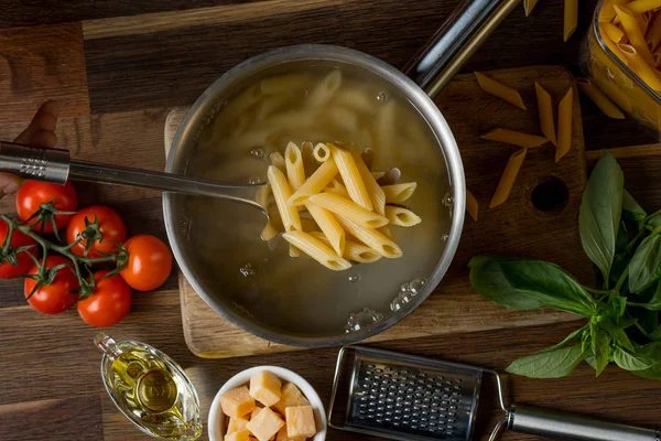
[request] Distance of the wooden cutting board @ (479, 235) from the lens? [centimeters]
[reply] around 76.7cm
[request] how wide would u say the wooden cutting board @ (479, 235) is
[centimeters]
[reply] around 15.5cm
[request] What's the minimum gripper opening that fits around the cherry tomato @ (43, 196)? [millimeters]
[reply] around 40mm
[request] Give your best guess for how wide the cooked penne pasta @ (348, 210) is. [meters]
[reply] around 0.010m
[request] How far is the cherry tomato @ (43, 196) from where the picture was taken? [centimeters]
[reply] around 78.0cm
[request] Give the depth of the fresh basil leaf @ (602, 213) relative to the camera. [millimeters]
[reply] around 743mm
